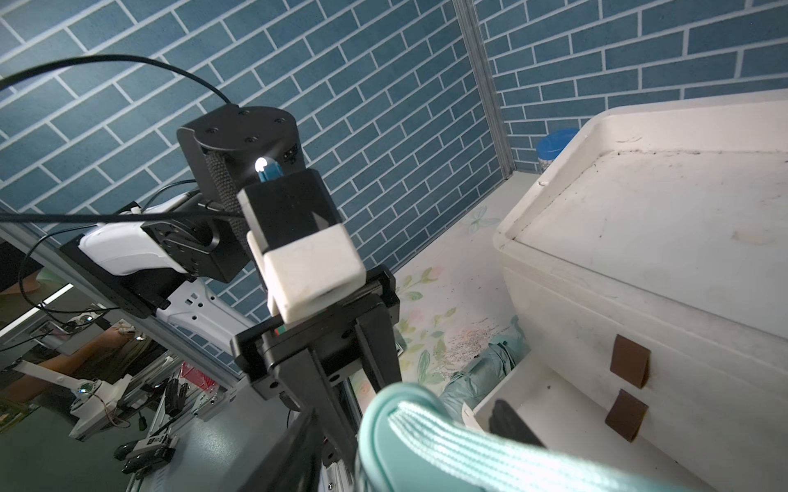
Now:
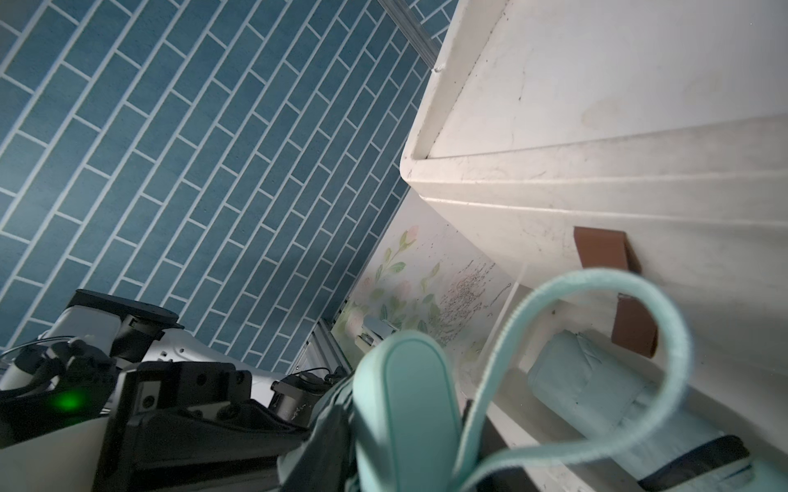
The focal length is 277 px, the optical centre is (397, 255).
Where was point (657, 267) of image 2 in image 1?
[659, 379]
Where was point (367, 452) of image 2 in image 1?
moved
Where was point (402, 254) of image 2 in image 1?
[421, 285]
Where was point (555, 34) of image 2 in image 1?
[633, 205]
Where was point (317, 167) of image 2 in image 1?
[374, 182]
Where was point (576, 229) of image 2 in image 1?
[619, 336]
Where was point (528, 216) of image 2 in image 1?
[587, 315]
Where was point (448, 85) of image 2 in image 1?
[544, 196]
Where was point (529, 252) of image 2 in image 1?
[566, 336]
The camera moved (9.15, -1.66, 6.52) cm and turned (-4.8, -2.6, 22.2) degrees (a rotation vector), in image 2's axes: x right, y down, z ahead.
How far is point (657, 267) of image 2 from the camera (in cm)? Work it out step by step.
Same point in image 1: (659, 379)
Lens distortion: small, but non-square pixels can throw off triangulation
Depth by eye: about 12.3 cm
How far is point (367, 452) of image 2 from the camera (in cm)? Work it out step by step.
Same point in image 1: it moved, so can't triangulate
Depth by eye: about 7.5 cm
